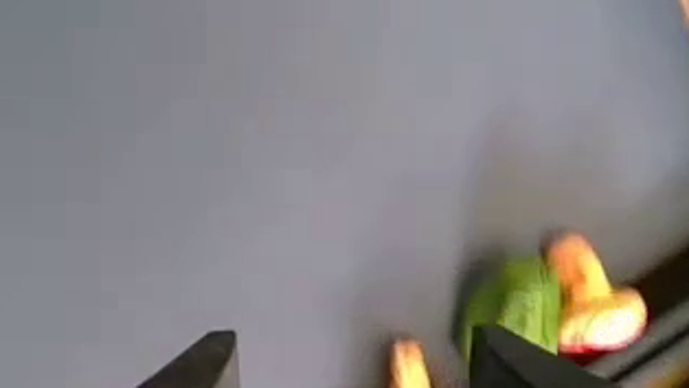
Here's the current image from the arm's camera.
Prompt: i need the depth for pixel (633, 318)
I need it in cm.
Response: 20.9

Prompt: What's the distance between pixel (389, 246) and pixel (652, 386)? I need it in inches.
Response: 4.1

